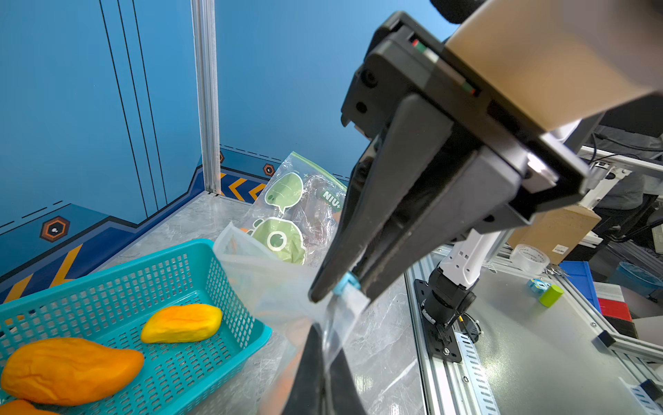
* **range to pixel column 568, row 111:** 7.6 centimetres
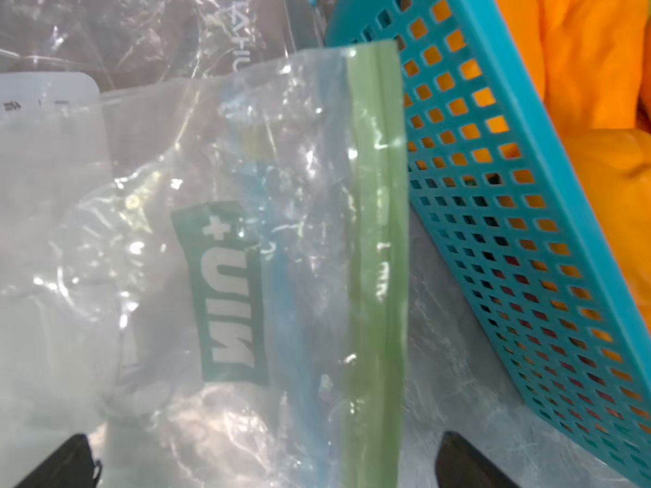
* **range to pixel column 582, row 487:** 31.5 centimetres
